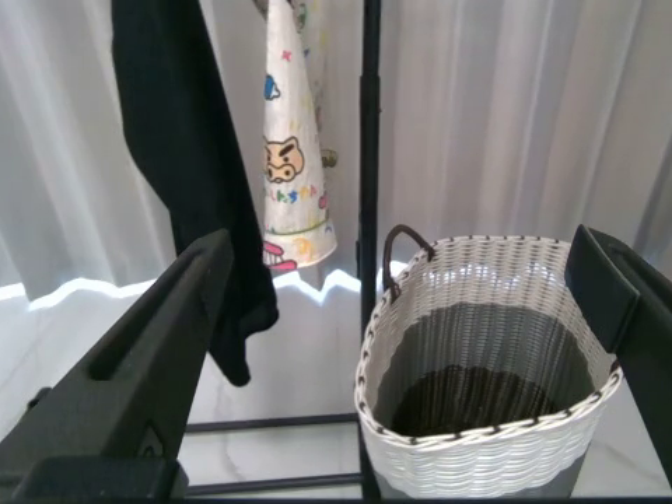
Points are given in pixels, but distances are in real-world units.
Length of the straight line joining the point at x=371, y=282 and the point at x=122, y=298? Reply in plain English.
Just about 94.4 centimetres.
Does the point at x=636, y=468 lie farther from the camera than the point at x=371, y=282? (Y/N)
Y
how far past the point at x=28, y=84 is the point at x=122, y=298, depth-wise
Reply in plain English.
About 23.9 centimetres further away.
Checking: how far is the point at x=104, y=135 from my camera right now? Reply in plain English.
123.7 centimetres.
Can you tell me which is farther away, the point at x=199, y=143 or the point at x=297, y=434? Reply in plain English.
The point at x=297, y=434 sits farther back.
